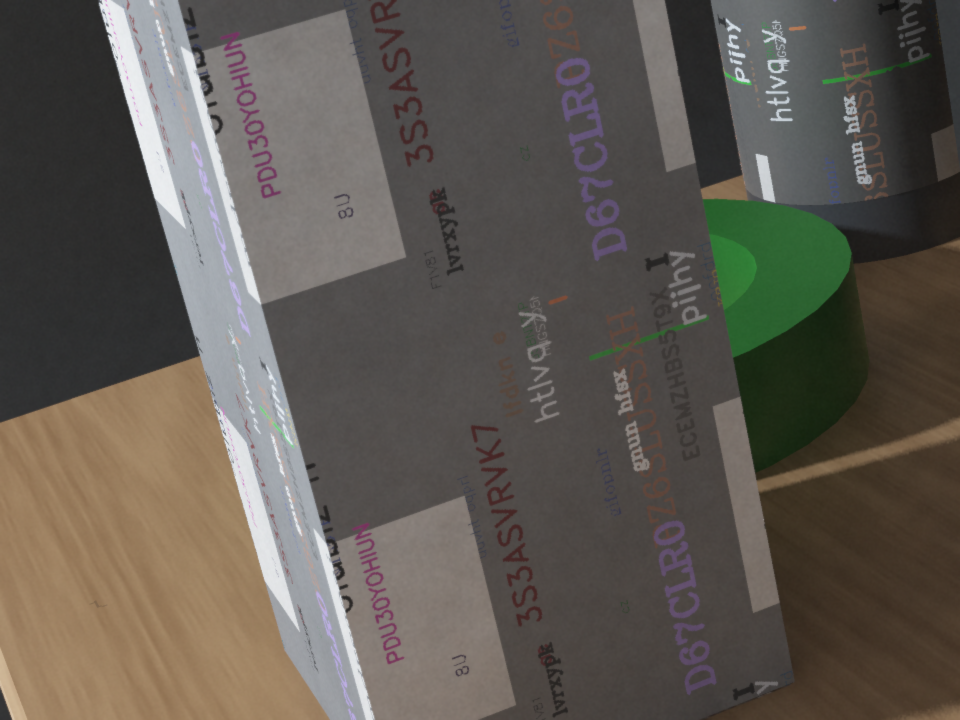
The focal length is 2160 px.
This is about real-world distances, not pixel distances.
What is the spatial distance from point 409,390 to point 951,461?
0.136 metres

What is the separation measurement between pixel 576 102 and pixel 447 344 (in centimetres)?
3.8

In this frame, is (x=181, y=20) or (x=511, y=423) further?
(x=511, y=423)

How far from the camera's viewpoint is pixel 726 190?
22.43 inches

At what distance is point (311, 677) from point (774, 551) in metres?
0.084

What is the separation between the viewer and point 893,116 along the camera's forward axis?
1.590ft

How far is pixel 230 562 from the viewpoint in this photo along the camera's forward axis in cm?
42.2

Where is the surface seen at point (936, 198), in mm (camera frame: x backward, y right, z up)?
(-494, 105, 37)

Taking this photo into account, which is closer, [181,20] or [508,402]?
[181,20]

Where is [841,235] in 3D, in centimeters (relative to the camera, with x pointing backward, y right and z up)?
(-44.7, 7.5, 2.6)

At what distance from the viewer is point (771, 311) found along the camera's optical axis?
41.6 cm

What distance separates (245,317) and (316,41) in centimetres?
4.4

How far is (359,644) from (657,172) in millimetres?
79

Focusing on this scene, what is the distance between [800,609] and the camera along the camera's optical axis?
356 mm

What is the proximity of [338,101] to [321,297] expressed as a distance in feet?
0.087

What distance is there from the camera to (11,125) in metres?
0.563

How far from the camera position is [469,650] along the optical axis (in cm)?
31.3

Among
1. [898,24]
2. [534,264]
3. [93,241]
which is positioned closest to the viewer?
[534,264]

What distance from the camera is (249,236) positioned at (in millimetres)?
285

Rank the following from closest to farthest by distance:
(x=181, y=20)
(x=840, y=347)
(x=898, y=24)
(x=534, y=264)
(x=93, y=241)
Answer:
(x=181, y=20)
(x=534, y=264)
(x=840, y=347)
(x=898, y=24)
(x=93, y=241)

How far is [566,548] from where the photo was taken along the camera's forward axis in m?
0.314

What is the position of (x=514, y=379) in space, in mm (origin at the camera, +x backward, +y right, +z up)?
(-304, 5, -3)
